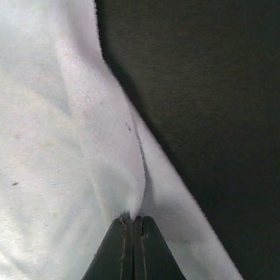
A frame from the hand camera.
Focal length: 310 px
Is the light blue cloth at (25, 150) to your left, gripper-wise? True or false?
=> true
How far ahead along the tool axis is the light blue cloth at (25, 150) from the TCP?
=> 15mm
